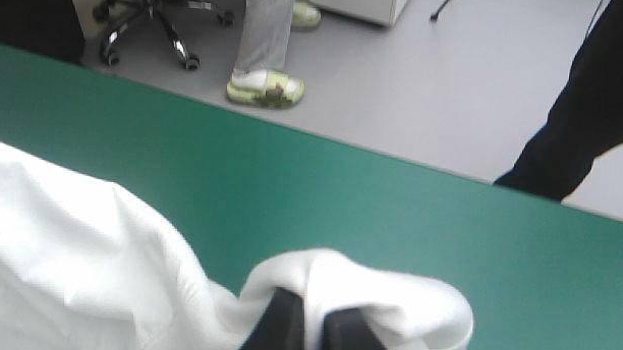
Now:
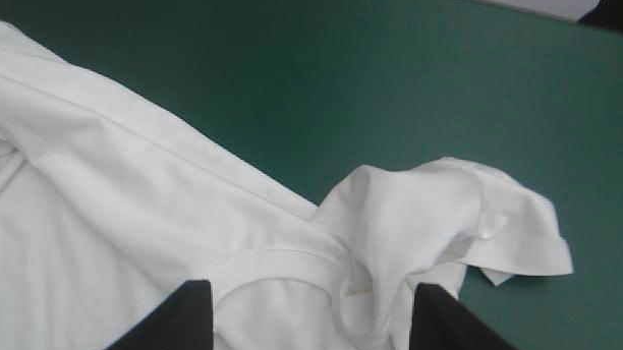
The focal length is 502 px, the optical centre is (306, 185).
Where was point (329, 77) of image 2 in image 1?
[303, 215]
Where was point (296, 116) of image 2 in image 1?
[278, 242]
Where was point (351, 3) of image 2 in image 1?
[321, 163]
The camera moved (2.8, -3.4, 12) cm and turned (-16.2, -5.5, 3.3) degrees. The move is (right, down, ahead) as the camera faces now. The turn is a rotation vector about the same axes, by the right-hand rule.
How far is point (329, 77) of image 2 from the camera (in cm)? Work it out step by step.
Same point in image 1: (303, 215)
Lens distortion: small
Without the rotation = (303, 215) rotated by (16.2, 5.5, -3.3) degrees = (350, 70)
Disparity in x = 350 − 329 = 21 px
Pixels from centre = 350 − 306 = 44 px
Depth = (focal length × move right − pixels from centre × move ahead) / disparity = (502 × 2.8 − 44 × 12) / 21 = (1405.6 − 528) / 21 = 877.6 / 21 = 41.8 cm
